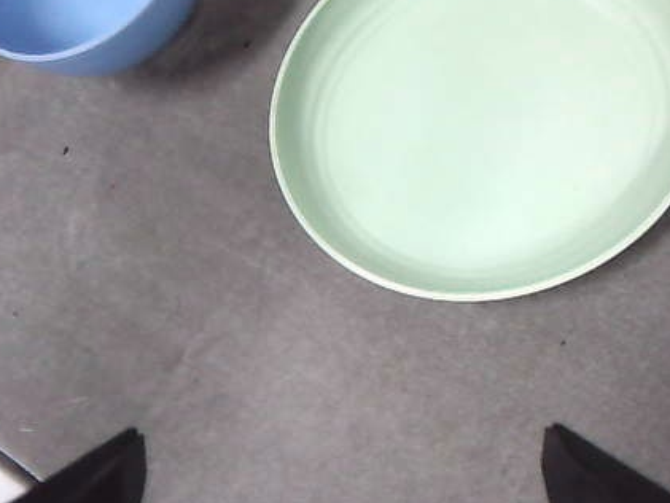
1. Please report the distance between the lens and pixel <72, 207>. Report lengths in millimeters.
409 millimeters
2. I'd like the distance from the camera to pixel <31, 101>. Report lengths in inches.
17.6 inches
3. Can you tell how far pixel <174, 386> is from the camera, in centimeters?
35.4 centimeters
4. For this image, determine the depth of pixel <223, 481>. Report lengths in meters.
0.330 meters
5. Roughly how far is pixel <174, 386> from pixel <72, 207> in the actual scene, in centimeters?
12.7 centimeters
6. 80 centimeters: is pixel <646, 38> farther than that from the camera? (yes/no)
No
